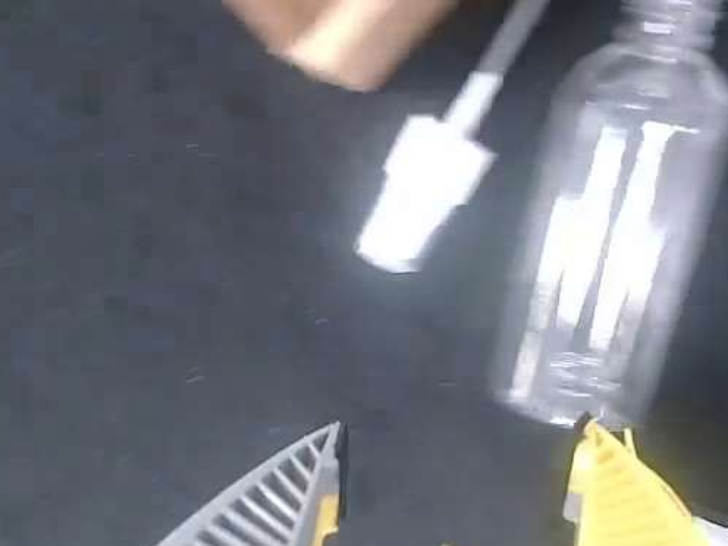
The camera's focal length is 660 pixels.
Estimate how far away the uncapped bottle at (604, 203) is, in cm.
19.9
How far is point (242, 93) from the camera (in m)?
0.215
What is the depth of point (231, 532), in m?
0.099
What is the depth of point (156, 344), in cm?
24.0
